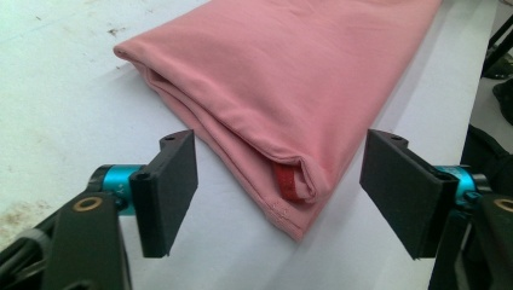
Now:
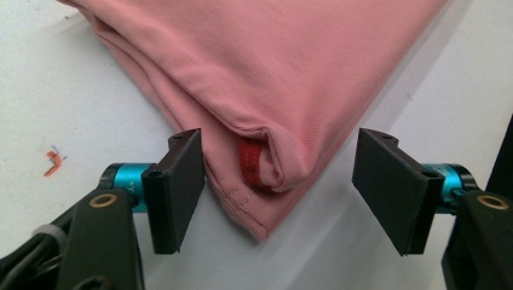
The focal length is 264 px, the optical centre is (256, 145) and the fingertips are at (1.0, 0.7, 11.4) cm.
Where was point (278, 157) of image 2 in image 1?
[309, 177]
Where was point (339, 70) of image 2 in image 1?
[341, 112]
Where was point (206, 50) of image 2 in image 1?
[241, 97]
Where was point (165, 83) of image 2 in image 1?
[213, 123]
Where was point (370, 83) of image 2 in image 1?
[366, 123]
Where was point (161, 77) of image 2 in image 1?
[209, 119]
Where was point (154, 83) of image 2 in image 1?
[203, 123]
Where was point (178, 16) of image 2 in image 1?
[218, 71]
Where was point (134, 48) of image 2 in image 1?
[186, 96]
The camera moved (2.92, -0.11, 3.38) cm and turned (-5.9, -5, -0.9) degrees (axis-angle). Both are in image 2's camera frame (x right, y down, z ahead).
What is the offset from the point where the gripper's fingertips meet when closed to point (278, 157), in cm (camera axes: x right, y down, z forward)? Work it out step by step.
In image 1: (309, 177)
Lens distortion: small
Without the rotation = (309, 177) rotated by (5.9, 5, 0.9) degrees = (333, 151)
Parallax in x = 333 − 278 = 55 px
Pixels from centre = 333 − 256 = 77 px
Depth = (focal length × move right − pixels from centre × move ahead) ÷ parallax = (264 × 2.92 − 77 × 3.38) ÷ 55 = (770.88 − 260.26) ÷ 55 = 510.62 ÷ 55 = 9.3 cm
Right of the camera = (x − centre x) × depth ÷ focal length = (278 − 256) × 9.3 ÷ 264 = 0.8 cm
Down from the camera = (y − centre y) × depth ÷ focal length = (157 − 145) × 9.3 ÷ 264 = 0.4 cm
Offset = (right, down, depth) − fingertips = (0.8, 0.4, 9.3) − (1.0, 0.7, 11.4) = (-0.2, -0.3, -2.1) cm
Between the fingers? yes
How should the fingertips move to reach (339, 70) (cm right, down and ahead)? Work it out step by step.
In image 1: (341, 112)
Lens distortion: small
Without the rotation = (341, 112) rotated by (5.9, 5, 0.9) degrees = (370, 84)
Parallax in x = 370 − 339 = 31 px
Pixels from centre = 370 − 256 = 114 px
Depth = (focal length × move right − pixels from centre × move ahead) ÷ parallax = (264 × 2.92 − 114 × 3.38) ÷ 31 = (770.88 − 385.32) ÷ 31 = 385.56 ÷ 31 = 12.4 cm
Right of the camera = (x − centre x) × depth ÷ focal length = (339 − 256) × 12.4 ÷ 264 = 3.9 cm
Down from the camera = (y − centre y) × depth ÷ focal length = (70 − 145) × 12.4 ÷ 264 = -3.5 cm
Offset = (right, down, depth) − fingertips = (3.9, -3.5, 12.4) − (1.0, 0.7, 11.4) = (2.9, -4.2, 1.0) cm
Between the fingers? no
